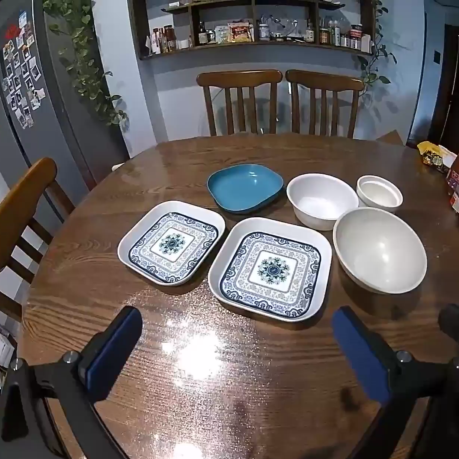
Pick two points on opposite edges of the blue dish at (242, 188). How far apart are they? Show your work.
Actual size ≈ 13.0 cm
Edges: (214, 198), (279, 175)
Apparent size = √((279 − 214)² + (198 − 175)²) = 69 px
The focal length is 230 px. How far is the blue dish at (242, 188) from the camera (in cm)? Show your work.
Depth = focal length × actual size ÷ apparent size = 230 × 13.0 ÷ 69 = 43.3 cm
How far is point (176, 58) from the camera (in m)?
0.992
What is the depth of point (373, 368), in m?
0.066
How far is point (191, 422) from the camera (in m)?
0.184
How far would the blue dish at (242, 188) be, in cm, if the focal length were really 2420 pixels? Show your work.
Depth = focal length × actual size ÷ apparent size = 2420 × 13.0 ÷ 69 = 455.9 cm
